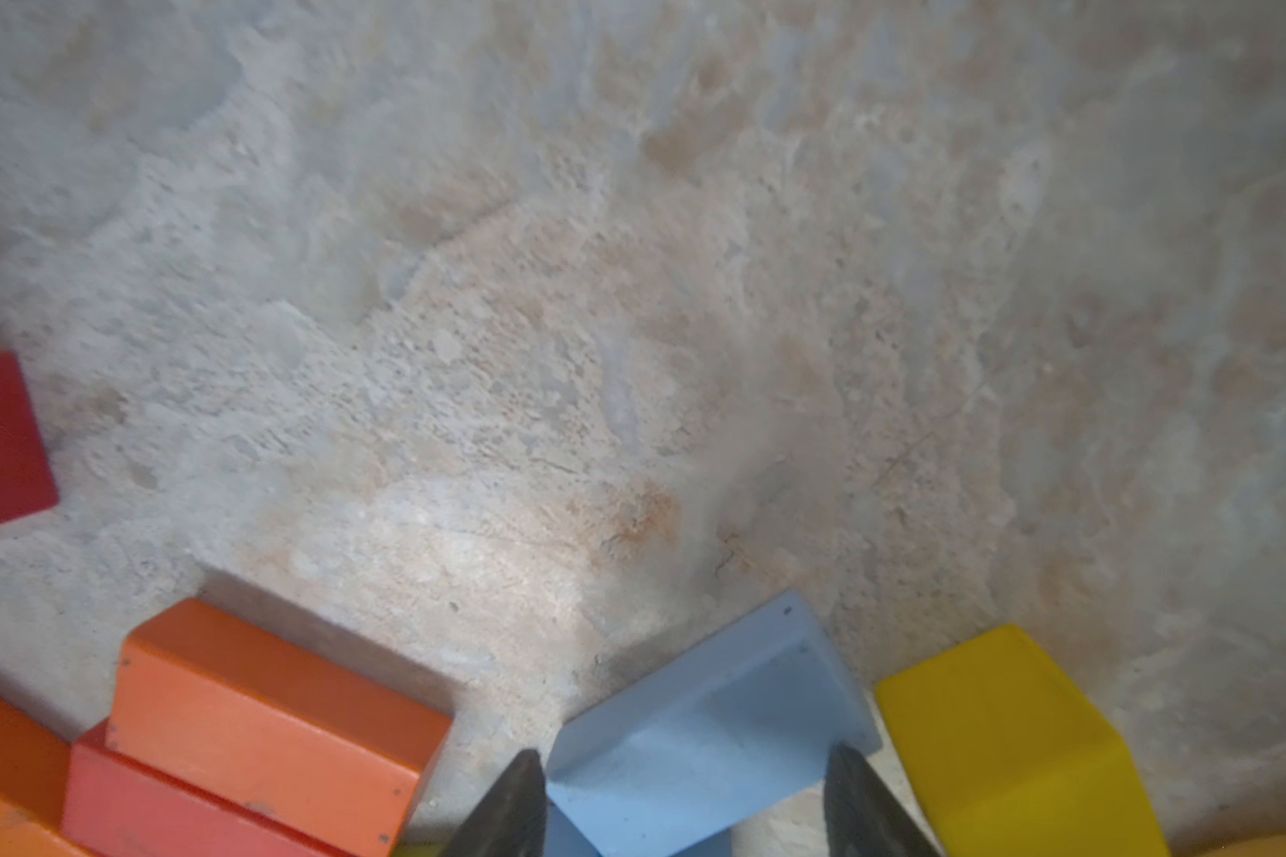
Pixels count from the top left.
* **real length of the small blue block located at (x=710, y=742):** 62 mm.
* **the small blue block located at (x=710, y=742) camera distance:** 98 mm.
